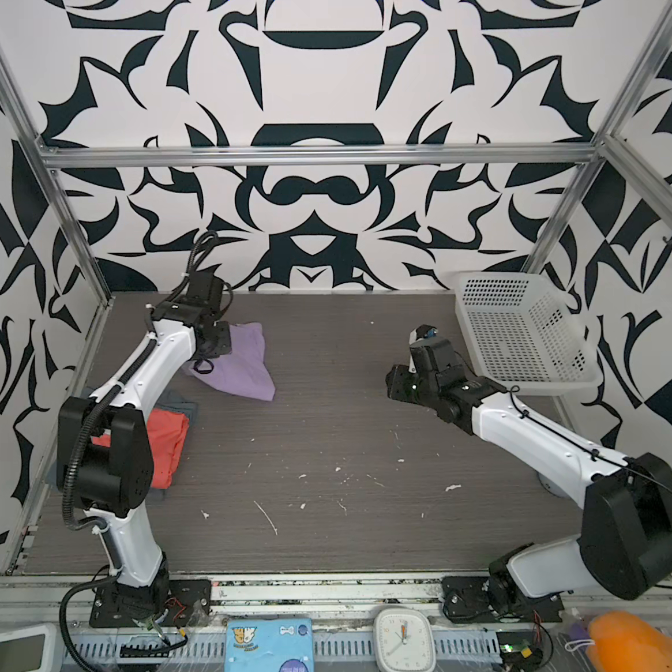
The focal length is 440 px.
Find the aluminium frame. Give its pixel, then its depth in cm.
(602, 153), 91.4 cm
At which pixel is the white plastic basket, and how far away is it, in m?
(521, 336), 1.139 m
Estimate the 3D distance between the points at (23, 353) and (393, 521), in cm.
83.4
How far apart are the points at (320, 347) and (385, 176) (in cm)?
43.6
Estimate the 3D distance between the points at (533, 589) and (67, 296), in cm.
112.9
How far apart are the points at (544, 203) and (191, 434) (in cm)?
99.9
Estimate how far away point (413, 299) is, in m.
1.245
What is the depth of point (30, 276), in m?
0.970
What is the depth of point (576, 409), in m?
1.039
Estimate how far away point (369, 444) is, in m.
0.949
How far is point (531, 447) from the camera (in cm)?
53.5
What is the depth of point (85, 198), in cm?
104.3
